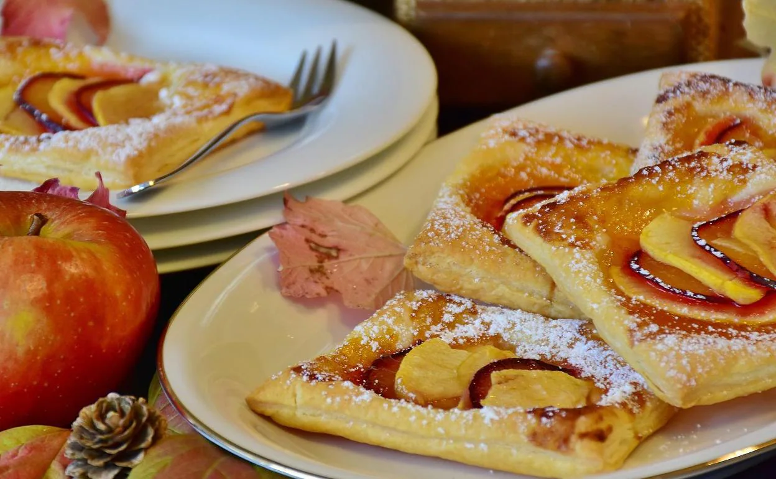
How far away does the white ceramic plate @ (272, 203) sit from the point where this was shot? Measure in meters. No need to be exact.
approximately 0.50 m
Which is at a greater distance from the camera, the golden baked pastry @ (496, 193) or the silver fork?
the silver fork
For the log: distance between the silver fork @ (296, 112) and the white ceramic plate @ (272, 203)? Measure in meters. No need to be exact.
approximately 0.10 m
